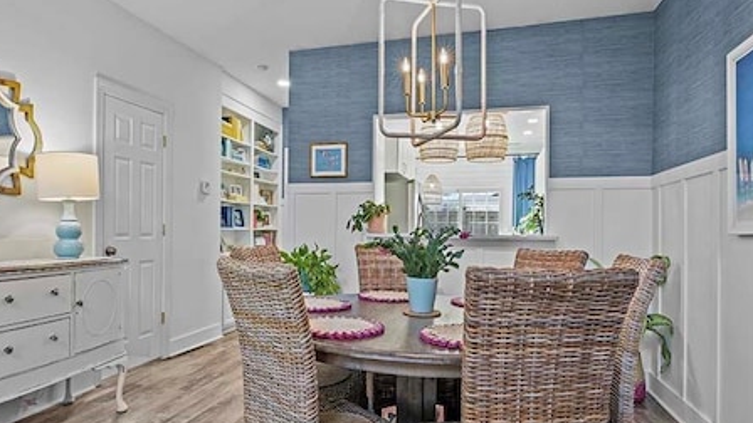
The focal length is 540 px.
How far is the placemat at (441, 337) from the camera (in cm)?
168.5
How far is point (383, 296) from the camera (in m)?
2.639
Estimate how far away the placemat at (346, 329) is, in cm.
181.0
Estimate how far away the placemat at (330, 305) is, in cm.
231.4
